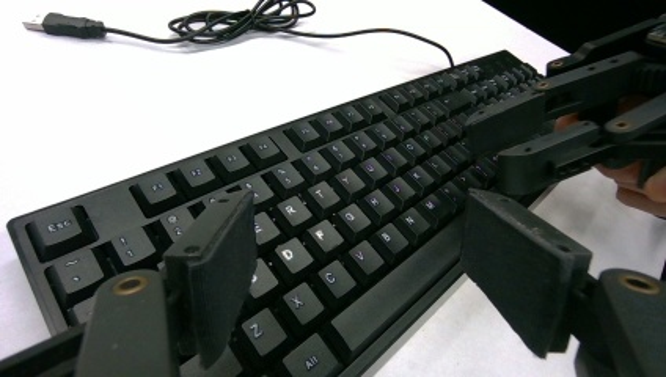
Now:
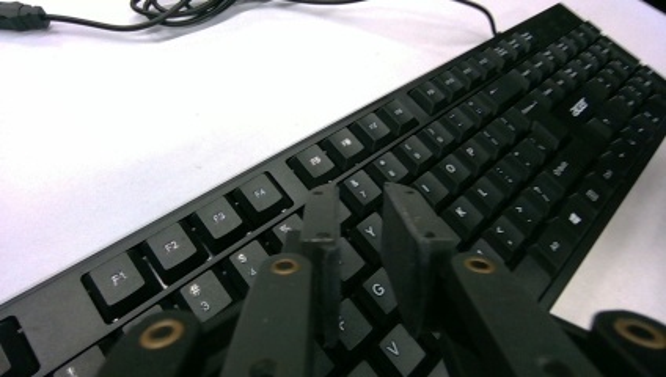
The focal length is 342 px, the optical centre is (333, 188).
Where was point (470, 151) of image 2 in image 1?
[426, 138]
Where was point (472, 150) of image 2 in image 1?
[427, 137]
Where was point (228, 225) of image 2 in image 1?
[239, 164]
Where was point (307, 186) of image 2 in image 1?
[298, 148]
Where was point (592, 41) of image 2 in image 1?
[530, 77]
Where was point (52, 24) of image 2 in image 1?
[108, 35]
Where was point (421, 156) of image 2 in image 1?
[387, 137]
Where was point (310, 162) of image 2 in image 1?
[301, 132]
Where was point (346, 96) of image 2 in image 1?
[332, 101]
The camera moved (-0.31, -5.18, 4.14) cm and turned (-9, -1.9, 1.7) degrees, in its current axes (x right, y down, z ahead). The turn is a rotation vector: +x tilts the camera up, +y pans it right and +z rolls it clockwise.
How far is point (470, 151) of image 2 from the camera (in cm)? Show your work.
Match in image 1: (426, 138)
Lens distortion: small
Corrected for the turn = (426, 138) rotated by (9, 1.9, -1.7) degrees = (440, 77)
Shift in y = 77 - 151 = -74 px
Pixels from centre = 77 - 188 = -111 px
Depth = (focal length * move down - pixels from centre * move ahead) / shift = (342 * (-5.18) - (-111) * 4.14) / (-74) = (-1771.56 - (-459.54)) / (-74) = -1312.02 / (-74) = 17.7 cm
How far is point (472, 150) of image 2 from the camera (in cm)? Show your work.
Match in image 1: (427, 137)
Lens distortion: small
Corrected for the turn = (427, 137) rotated by (9, 1.9, -1.7) degrees = (441, 76)
Shift in y = 76 - 150 = -74 px
Pixels from centre = 76 - 188 = -112 px
Depth = (focal length * move down - pixels from centre * move ahead) / shift = (342 * (-5.18) - (-112) * 4.14) / (-74) = (-1771.56 - (-463.68)) / (-74) = -1307.88 / (-74) = 17.7 cm
